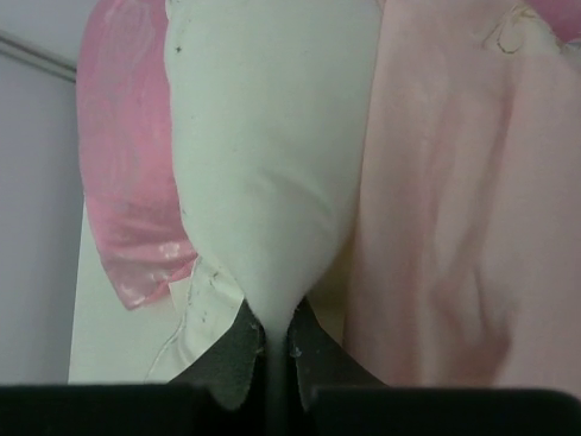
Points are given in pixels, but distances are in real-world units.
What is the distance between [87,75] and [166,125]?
16.6 cm

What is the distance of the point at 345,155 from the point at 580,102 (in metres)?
0.100

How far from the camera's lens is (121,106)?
1.429 feet

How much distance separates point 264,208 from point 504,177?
9.8 cm

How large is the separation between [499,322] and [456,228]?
0.037 metres

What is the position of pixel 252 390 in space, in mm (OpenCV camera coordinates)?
(-6, 28, 74)

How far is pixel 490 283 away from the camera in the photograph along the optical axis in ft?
0.545

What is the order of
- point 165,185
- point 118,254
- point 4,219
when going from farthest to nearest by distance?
point 4,219 > point 118,254 > point 165,185

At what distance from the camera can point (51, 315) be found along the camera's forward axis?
0.802 m

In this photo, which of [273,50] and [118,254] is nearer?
[273,50]

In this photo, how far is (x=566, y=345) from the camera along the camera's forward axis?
0.528 feet

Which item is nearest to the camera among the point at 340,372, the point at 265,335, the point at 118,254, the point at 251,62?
the point at 340,372

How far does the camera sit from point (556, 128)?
0.580ft

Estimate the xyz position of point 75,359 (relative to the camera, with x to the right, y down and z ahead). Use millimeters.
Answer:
(-361, 237, 762)

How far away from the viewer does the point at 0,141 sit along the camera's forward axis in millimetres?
750

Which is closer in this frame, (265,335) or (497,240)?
(265,335)

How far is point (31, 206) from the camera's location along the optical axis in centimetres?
78.5

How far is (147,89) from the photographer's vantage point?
0.409 metres

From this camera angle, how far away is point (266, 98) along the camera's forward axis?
5.89 inches

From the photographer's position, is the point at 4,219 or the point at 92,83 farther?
the point at 4,219

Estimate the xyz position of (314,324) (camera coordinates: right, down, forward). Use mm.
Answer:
(6, 25, 109)

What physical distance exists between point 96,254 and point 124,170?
0.367m

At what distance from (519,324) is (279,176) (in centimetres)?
10.1
